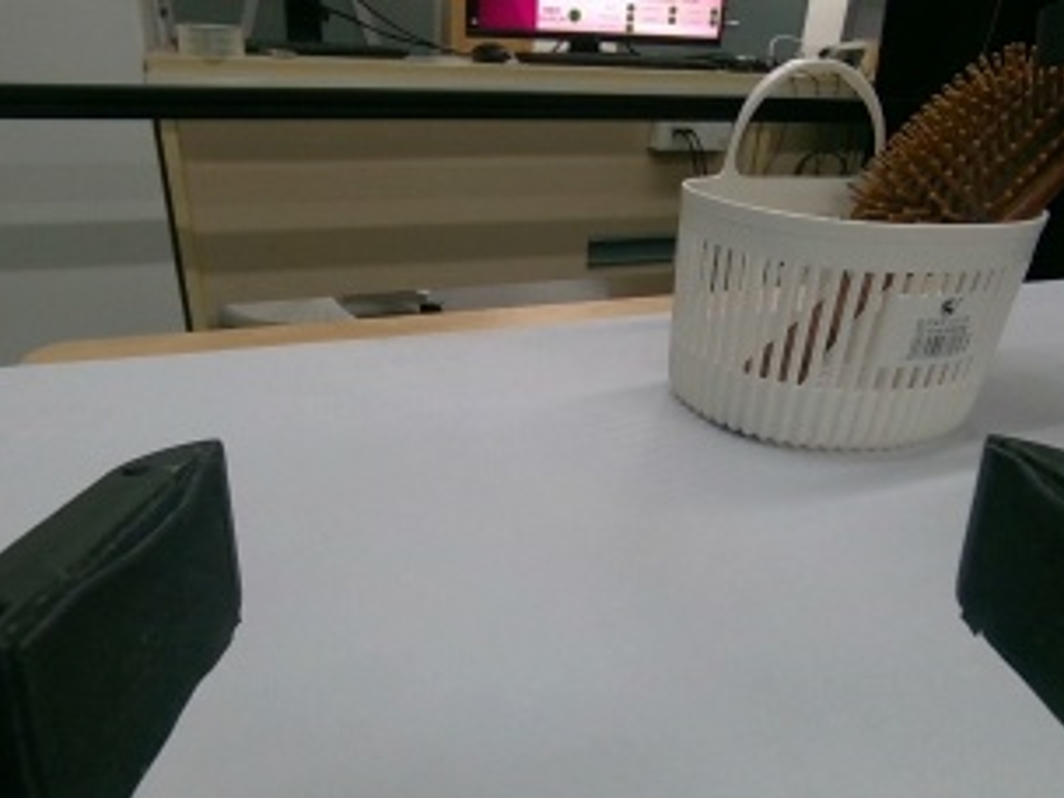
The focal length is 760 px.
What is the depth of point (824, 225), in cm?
28.8
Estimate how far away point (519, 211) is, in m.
1.526
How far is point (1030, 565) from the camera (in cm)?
8.1
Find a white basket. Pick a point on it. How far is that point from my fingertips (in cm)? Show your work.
Where the fingertips would meet: pixel (580, 470), depth ≈ 11.4 cm
White basket: pixel (841, 313), depth ≈ 30.2 cm
Forward = object depth - fingertip depth = 30.2 - 11.4 = 18.8 cm
Right of the fingertips ≈ 12.0 cm
Down from the fingertips ≈ -5.0 cm
Total distance = sqrt(forward^2 + right^2 + down^2) = sqrt(18.8^2 + 12.0^2 + (-5.0)^2) = 22.9 cm
